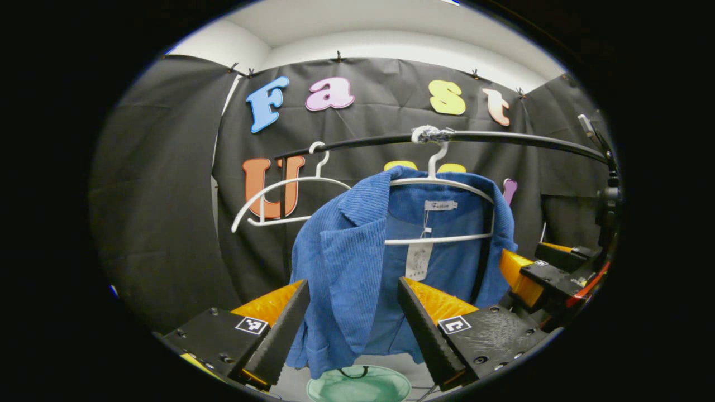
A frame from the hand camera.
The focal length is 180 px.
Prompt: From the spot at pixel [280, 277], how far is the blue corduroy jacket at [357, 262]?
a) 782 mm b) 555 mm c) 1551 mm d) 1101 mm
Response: a

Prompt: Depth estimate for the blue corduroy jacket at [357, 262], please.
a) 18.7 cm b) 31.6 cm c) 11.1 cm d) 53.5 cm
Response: a

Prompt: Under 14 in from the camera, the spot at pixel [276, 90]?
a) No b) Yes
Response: a

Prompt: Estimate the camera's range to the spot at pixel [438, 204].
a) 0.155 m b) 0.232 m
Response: b

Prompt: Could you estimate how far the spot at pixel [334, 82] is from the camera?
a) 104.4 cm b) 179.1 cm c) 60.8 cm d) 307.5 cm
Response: c

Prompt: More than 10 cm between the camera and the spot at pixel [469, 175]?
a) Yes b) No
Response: a

